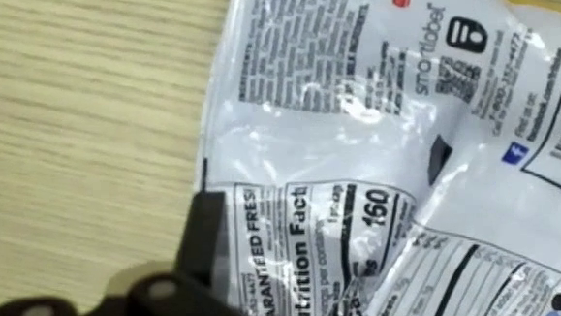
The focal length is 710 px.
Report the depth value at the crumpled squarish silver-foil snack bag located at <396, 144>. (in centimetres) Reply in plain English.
In this image, the depth of the crumpled squarish silver-foil snack bag located at <396, 144> is roughly 18.2 centimetres.
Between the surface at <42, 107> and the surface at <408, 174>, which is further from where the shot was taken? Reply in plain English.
Measured from the camera, the farther of the surface at <408, 174> and the surface at <42, 107> is the surface at <42, 107>.
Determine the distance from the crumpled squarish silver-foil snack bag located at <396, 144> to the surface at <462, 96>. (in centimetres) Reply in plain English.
Straight-line distance, the crumpled squarish silver-foil snack bag located at <396, 144> to the surface at <462, 96>: 2.3 centimetres.
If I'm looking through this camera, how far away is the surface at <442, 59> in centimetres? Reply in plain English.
The estimated depth of the surface at <442, 59> from the camera is 16.6 centimetres.
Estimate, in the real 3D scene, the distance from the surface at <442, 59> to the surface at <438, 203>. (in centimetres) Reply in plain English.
A string stretched from the surface at <442, 59> to the surface at <438, 203> would measure 3.4 centimetres.
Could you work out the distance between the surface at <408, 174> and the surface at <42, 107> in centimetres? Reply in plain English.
A straight line from the surface at <408, 174> to the surface at <42, 107> would be 11.6 centimetres long.
